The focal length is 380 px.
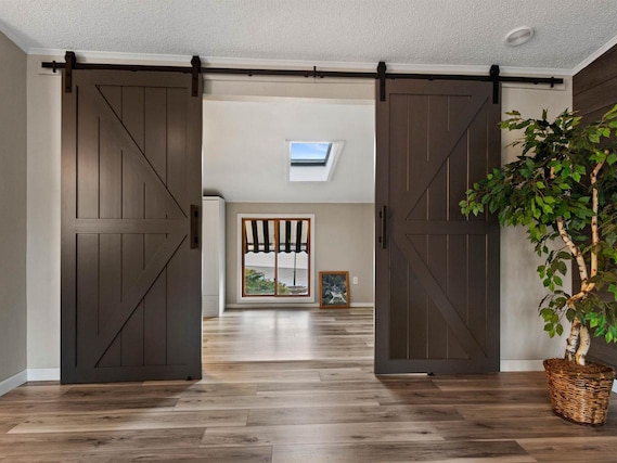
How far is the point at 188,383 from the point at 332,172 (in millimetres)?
3326

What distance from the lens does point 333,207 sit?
615cm

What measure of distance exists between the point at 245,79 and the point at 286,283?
3.98 m

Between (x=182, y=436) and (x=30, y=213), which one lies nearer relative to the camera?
(x=182, y=436)

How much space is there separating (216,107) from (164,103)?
1243 mm

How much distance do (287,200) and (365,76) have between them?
3294mm

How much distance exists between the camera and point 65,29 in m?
2.44

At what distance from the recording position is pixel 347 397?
2.42 meters

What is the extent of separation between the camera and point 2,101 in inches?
97.0

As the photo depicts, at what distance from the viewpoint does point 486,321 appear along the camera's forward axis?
2859 millimetres

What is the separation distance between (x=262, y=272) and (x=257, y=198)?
4.05ft

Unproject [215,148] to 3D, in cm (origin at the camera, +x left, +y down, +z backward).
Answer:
(112, -101, -457)

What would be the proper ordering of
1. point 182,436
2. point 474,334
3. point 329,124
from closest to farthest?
point 182,436 < point 474,334 < point 329,124

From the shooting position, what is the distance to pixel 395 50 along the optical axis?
2.68 m

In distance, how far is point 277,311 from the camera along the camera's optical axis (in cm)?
563

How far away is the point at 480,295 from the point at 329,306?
3345 millimetres

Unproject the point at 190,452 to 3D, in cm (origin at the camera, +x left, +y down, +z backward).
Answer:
(56, 105, -180)

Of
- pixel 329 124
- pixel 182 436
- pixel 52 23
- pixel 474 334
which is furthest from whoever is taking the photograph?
pixel 329 124

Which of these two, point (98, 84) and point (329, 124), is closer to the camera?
point (98, 84)

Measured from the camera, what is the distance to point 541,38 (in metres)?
2.50

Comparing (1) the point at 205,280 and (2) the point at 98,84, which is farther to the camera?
(1) the point at 205,280

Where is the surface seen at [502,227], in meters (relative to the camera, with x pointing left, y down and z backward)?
(-1.48, -0.03, -2.86)

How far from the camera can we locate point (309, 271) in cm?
619
